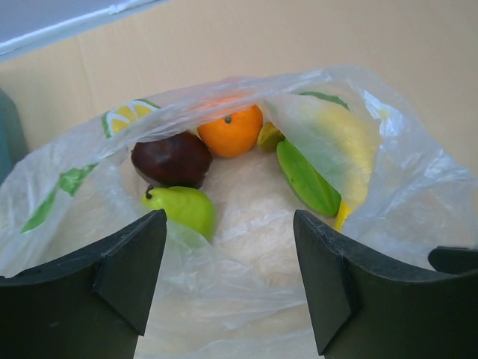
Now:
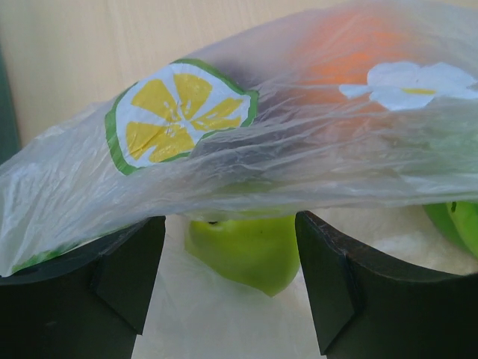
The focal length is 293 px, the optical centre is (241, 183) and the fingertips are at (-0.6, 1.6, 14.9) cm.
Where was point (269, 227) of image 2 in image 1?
[191, 196]
